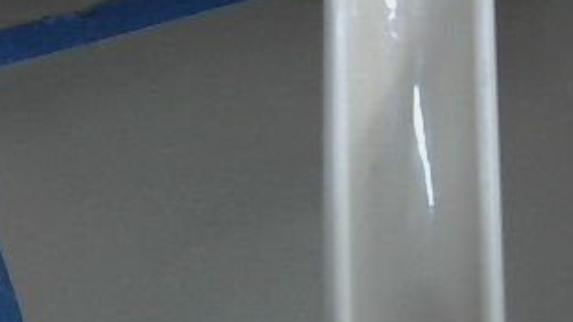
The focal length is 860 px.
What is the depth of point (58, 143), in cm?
24.7
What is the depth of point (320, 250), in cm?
24.8
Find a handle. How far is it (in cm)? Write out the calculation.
Pixel: (414, 243)
Opposite edges: (328, 232), (500, 230)
Span in pixels = sqrt((500 - 328)**2 + (232 - 230)**2) = 172 px
Actual span ~ 2.8 cm
Depth = focal length * actual span / span in pixels = 860 * 2.8 / 172 = 14.0 cm
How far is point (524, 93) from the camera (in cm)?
23.9
